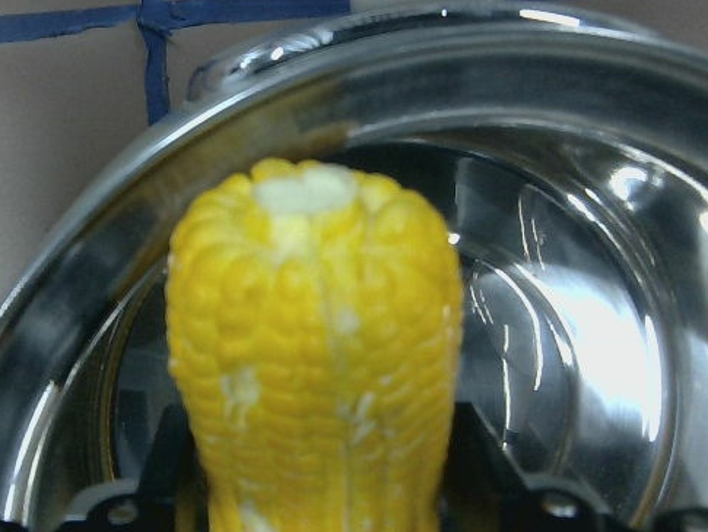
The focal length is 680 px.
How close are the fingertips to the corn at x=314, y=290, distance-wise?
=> Something like 2.3 in.
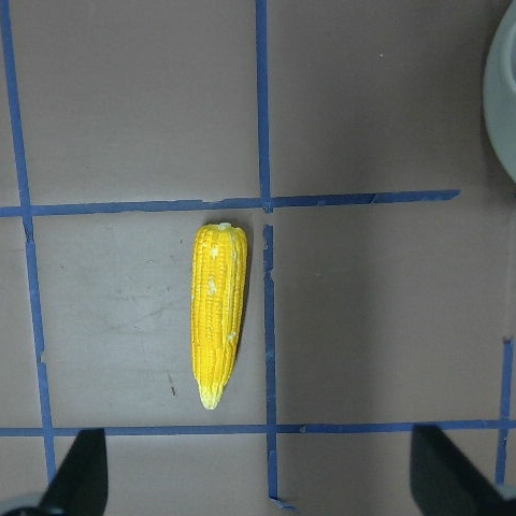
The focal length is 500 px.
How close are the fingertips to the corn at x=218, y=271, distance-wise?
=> Something like 11.4 in.
